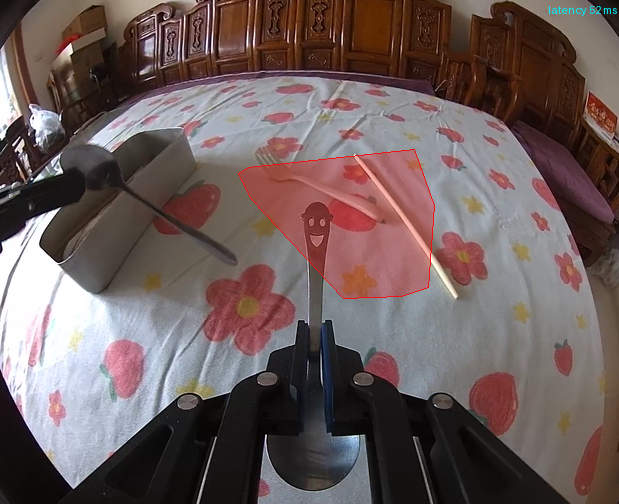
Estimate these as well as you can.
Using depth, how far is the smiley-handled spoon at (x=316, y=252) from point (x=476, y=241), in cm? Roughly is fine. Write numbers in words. Sixteen centimetres
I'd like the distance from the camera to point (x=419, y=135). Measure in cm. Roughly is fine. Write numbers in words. Thirty-two centimetres
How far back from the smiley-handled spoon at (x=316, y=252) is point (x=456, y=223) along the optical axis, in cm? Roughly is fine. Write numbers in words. Seven centimetres
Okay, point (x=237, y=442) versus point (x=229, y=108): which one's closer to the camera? Point (x=237, y=442)
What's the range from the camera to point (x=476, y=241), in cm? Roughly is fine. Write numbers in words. Twenty centimetres
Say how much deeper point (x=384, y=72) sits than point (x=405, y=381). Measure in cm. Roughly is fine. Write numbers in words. Seventy-seven centimetres
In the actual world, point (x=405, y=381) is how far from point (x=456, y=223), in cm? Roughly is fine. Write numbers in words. Sixteen centimetres
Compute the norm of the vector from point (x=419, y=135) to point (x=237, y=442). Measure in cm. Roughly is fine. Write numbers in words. Forty centimetres
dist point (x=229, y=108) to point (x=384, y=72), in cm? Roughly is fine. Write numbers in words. Eighty-eight centimetres
